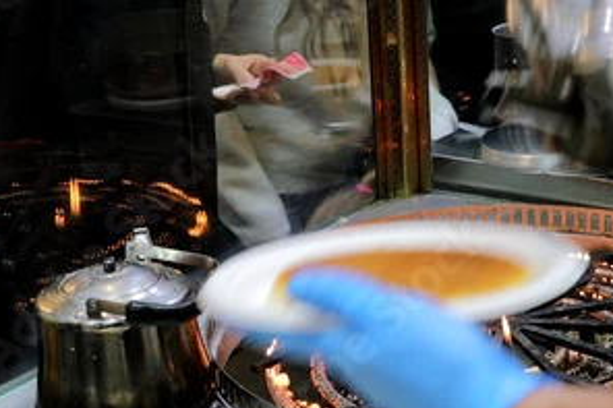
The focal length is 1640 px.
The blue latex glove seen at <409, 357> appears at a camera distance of 0.886 metres.
